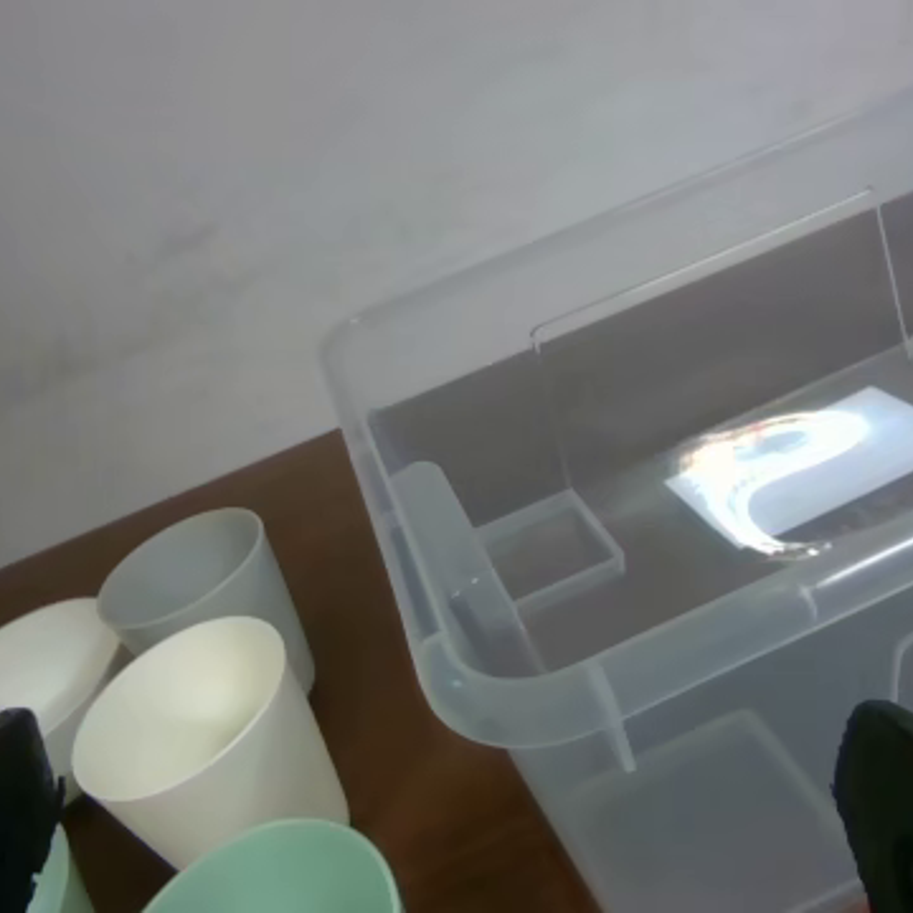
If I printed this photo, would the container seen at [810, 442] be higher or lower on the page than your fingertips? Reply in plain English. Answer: The container seen at [810, 442] is higher in the photo.
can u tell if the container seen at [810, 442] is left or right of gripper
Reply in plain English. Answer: I'm going with right.
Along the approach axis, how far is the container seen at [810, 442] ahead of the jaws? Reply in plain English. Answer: That'd be 30.1 centimeters.
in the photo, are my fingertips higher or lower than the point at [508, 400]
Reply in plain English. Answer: In the photo, the fingertips appear lower than the point at [508, 400].
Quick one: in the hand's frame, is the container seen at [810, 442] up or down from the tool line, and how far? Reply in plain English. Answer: Go 10.1 centimeters down.
